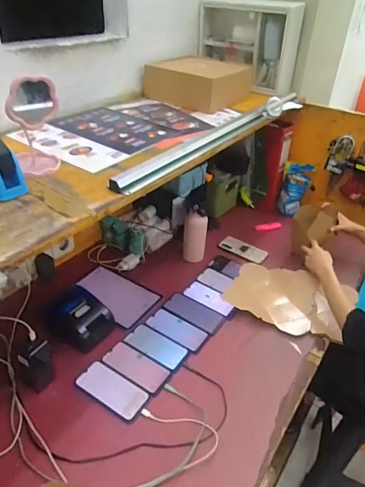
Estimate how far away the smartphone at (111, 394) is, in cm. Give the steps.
Edges: (85, 371), (140, 410)
Physical size parallel to the image plane: about 15.2 cm
Apparent size = sqrt((140 - 85)^2 + (410 - 371)^2) = 67 px
Focal length: about 380 px
Distance = focal length * physical size / apparent size = 380 * 15.2 / 67 = 86.2 cm
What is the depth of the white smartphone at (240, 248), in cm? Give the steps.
Edges: (222, 240), (265, 259)
Physical size parallel to the image plane: about 16.5 cm
Apparent size = sqrt((265 - 222)^2 + (259 - 240)^2) = 47 px
Distance = focal length * physical size / apparent size = 380 * 16.5 / 47 = 133.4 cm
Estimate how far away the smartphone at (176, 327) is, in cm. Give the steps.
Edges: (152, 315), (202, 344)
Physical size parallel to the image plane: about 15.5 cm
Apparent size = sqrt((202 - 152)^2 + (344 - 315)^2) = 58 px
Distance = focal length * physical size / apparent size = 380 * 15.5 / 58 = 101.6 cm
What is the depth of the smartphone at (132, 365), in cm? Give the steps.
Edges: (109, 351), (162, 385)
Physical size parallel to the image plane: about 15.1 cm
Apparent size = sqrt((162 - 109)^2 + (385 - 351)^2) = 63 px
Distance = focal length * physical size / apparent size = 380 * 15.1 / 63 = 91.1 cm
